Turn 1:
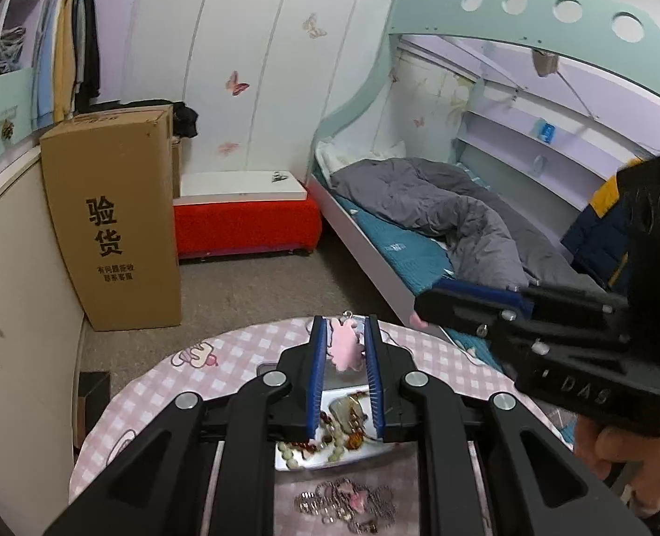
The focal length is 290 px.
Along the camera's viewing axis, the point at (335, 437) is 24.0cm out.
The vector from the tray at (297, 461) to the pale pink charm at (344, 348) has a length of 17.0cm.
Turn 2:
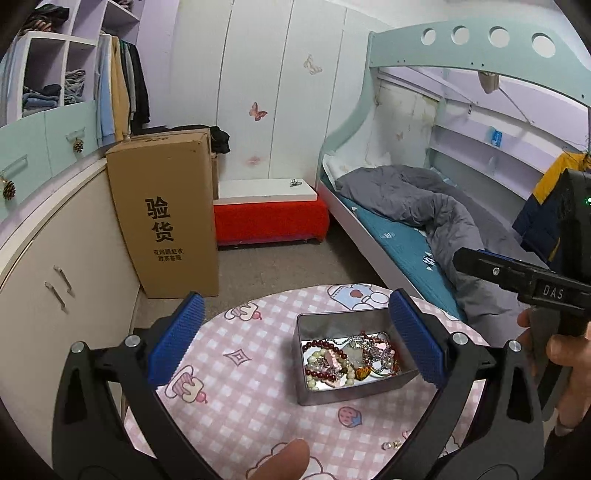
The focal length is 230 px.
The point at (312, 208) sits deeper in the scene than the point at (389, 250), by 48.9cm.
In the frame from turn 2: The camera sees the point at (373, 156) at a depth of 180.6cm.
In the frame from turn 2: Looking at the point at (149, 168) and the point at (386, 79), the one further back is the point at (386, 79).
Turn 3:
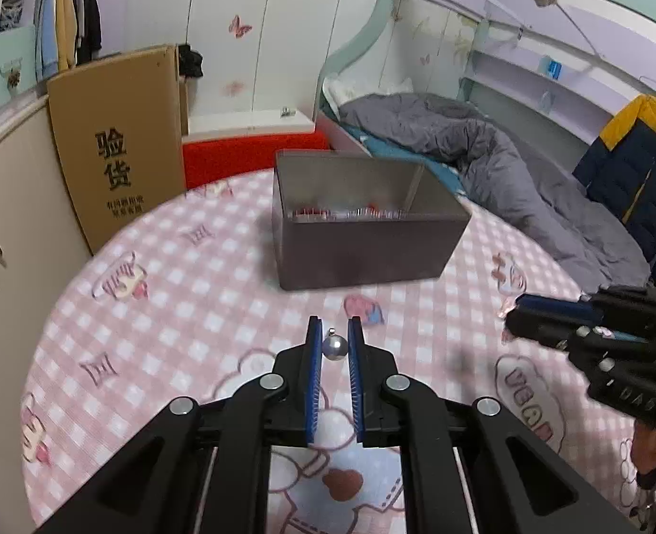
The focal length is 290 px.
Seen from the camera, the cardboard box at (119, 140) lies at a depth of 70.0cm.
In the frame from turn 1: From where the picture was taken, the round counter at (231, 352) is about 30.1cm away.
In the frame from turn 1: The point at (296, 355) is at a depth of 9.8cm.
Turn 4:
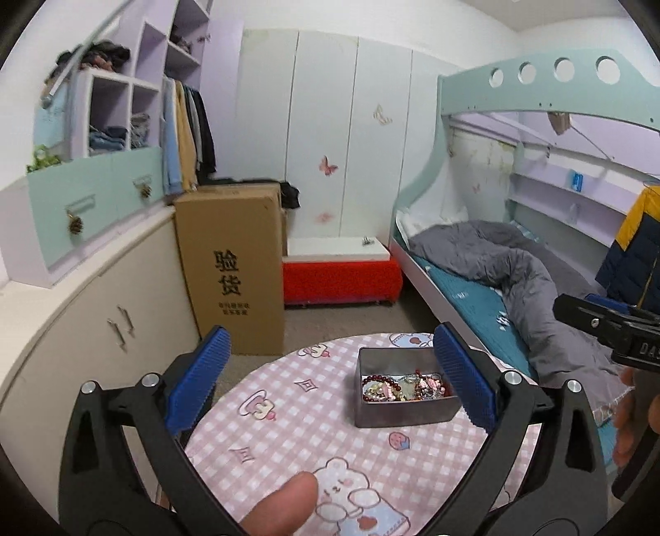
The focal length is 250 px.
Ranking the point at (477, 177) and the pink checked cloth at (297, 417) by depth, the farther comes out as the point at (477, 177).
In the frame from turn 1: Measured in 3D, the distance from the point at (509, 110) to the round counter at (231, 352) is 215.7cm.
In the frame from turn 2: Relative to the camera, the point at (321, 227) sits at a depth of 160.7cm.
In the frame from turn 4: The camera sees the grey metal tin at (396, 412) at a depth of 25.9cm.
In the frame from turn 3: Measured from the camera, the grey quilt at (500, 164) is 84.7cm away.
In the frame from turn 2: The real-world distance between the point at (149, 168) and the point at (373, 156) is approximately 167.4cm.
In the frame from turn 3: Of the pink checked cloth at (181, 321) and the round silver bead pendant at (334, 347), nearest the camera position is the round silver bead pendant.
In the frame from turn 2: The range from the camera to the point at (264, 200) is 142.2cm.
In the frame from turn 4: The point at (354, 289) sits 160.5cm from the camera.
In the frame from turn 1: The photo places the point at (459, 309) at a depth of 12.6cm.
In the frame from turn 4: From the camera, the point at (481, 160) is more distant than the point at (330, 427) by 143.9cm.
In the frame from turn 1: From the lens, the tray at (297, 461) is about 21.7cm away.
